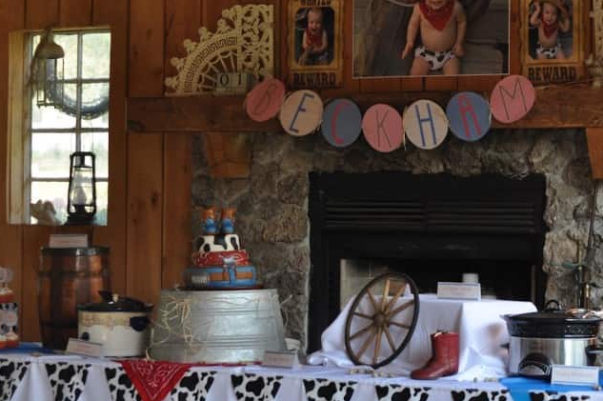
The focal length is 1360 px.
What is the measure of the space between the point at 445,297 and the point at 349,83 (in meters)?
1.67

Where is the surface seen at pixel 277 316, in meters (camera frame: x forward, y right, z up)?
(5.67, -0.10, -0.48)

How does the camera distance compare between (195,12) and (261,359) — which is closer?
(261,359)

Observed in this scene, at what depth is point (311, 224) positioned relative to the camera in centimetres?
670

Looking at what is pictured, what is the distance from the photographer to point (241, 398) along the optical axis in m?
5.18

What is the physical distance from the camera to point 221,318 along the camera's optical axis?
5.46 metres

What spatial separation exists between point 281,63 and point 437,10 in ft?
2.81

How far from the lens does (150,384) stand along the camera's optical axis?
5294 mm

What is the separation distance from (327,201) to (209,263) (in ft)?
4.05

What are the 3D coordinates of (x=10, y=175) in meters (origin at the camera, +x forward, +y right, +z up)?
(7.47, -1.59, 0.14)

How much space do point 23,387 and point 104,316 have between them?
0.43 metres

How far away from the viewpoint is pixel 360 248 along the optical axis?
6664 millimetres

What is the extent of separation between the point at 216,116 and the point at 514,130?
4.78ft

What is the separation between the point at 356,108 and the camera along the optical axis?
6.41m

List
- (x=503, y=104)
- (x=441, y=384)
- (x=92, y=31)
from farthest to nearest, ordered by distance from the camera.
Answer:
(x=92, y=31) > (x=503, y=104) > (x=441, y=384)

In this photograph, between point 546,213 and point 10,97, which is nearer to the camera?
point 546,213

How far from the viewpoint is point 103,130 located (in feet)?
24.0

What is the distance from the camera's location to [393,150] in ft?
21.0

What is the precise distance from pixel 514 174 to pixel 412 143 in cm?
49

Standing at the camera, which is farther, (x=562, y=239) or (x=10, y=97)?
(x=10, y=97)

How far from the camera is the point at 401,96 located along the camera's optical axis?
20.9 ft

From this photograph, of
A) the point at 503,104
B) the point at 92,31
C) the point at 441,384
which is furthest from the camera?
the point at 92,31

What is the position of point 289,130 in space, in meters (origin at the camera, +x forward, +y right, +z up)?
(6.50, -0.06, 0.34)
